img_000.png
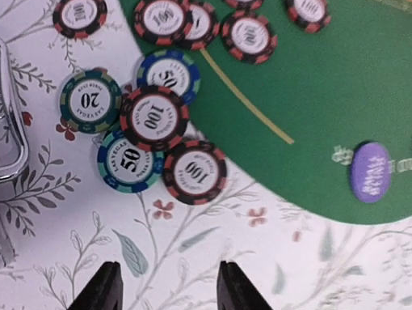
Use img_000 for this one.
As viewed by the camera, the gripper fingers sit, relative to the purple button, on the left.
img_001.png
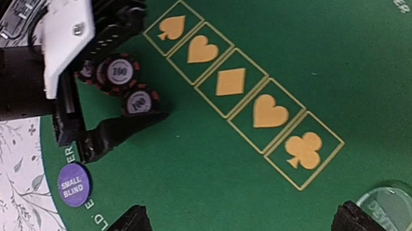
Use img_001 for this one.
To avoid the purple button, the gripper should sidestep right.
